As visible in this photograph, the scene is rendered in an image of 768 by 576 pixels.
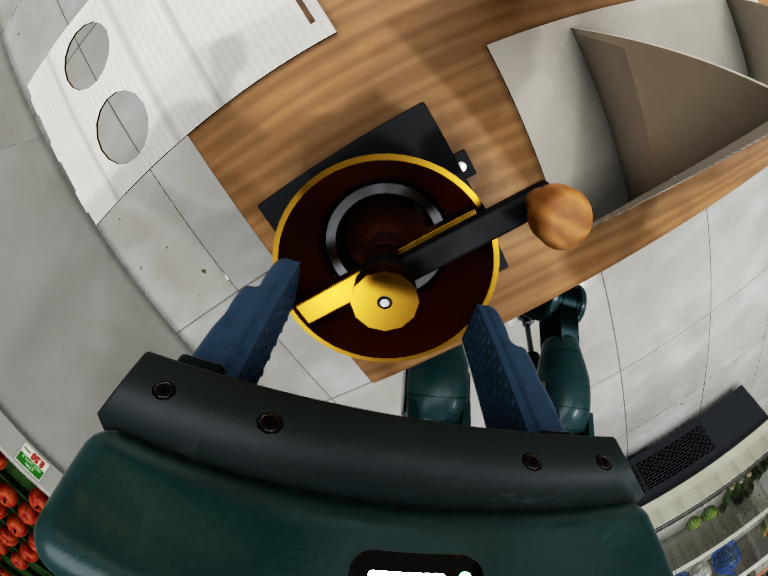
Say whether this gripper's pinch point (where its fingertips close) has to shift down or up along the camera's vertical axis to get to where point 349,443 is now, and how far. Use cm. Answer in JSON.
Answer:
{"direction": "down", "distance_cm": 2.0}

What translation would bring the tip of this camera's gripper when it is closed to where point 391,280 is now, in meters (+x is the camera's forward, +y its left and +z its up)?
(-0.003, -0.002, 0.009)

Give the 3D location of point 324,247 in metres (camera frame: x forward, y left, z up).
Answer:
(0.225, 0.038, 0.026)

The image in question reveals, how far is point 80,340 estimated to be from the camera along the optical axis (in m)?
0.88

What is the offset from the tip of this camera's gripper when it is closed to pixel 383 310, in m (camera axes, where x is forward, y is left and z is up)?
(0.004, 0.001, -0.004)

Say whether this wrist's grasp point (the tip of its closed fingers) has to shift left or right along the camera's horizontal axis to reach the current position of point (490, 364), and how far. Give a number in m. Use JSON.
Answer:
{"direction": "right", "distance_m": 0.038}

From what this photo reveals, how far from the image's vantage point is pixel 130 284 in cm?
119.6

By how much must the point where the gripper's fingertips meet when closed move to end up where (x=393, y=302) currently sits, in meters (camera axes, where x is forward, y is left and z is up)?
(0.002, -0.003, 0.000)

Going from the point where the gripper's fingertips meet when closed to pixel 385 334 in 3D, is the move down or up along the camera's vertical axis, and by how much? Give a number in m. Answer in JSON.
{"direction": "down", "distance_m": 0.023}

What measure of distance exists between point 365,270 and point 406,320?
0.03m

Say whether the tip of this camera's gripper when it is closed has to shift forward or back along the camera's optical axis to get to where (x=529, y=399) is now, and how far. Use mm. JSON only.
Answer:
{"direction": "back", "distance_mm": 55}

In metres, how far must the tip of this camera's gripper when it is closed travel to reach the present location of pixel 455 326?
0.07

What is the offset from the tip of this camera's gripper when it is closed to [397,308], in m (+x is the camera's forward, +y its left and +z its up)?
(0.003, -0.005, -0.003)

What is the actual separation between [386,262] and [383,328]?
30 millimetres

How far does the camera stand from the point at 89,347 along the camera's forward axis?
908 mm

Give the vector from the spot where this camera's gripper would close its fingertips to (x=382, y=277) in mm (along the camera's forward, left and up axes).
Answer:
(-4, 1, 11)

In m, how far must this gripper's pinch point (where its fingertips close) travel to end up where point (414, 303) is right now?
0.01

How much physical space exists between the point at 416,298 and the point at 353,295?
0.03 metres

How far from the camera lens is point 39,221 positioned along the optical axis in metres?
0.84

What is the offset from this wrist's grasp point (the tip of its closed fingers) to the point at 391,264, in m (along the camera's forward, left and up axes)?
(0.003, -0.003, 0.017)
